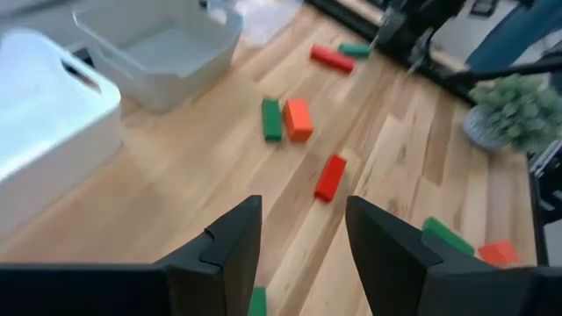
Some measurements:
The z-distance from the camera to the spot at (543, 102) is 19 in.
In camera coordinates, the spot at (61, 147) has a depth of 10 in.
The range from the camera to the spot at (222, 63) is 17 in.
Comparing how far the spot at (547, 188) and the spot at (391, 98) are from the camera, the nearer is the spot at (391, 98).
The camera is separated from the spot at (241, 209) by 4 in.
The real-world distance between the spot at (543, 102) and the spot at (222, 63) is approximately 21 in.
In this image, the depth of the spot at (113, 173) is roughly 12 in.
